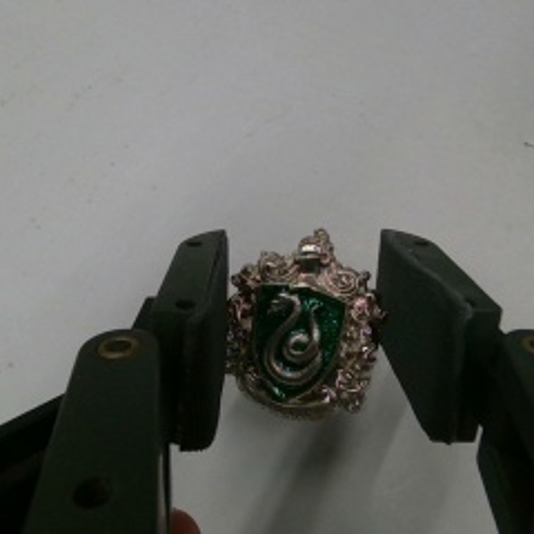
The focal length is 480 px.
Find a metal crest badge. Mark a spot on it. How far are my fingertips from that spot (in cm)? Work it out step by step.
Where the fingertips would meet: pixel (312, 275), depth ~ 11.2 cm
Metal crest badge: pixel (305, 314), depth ~ 9.0 cm
Ahead = object depth - fingertip depth = 9.0 - 11.2 = -2.2 cm
Right of the fingertips ~ -0.3 cm
Down from the fingertips ~ 0.7 cm
Distance = sqrt(ahead**2 + right**2 + down**2) = sqrt((-2.2)**2 + (-0.3)**2 + 0.7**2) = 2.3 cm
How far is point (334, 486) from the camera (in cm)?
11.2
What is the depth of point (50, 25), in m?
0.20
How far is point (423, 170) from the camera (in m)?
0.16
